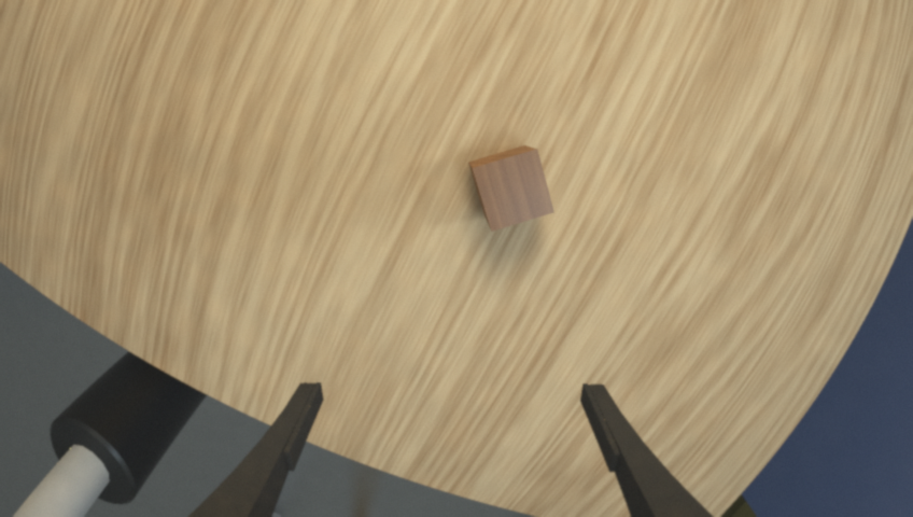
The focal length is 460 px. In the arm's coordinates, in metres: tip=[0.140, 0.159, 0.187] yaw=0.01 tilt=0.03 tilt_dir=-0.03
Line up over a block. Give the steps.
Block: pixel (511, 186)
Spot straight below the gripper: (445, 262)
Error right in the picture: about 0.027 m
Error up in the picture: about 0.043 m
Picture right, in the arm's axes = (cos(yaw), sin(yaw)) = (cos(0.01), sin(0.01)) = (1.000, 0.010)
Picture up, in the arm's axes = (-sin(yaw), cos(yaw)) = (-0.010, 1.000)
Move = error right * picture right + error up * picture up = 0.027 * (1.000, 0.010) + 0.043 * (-0.010, 1.000) = (0.027, 0.043) m
Target = tip + move = (0.140, 0.159) + (0.027, 0.043) = (0.167, 0.202) m
Distance to move = sqrt(0.027^2 + 0.043^2) = 0.051 m
Lined up to begin with (within 0.02 m)? 0.051 >= 0.02, so no
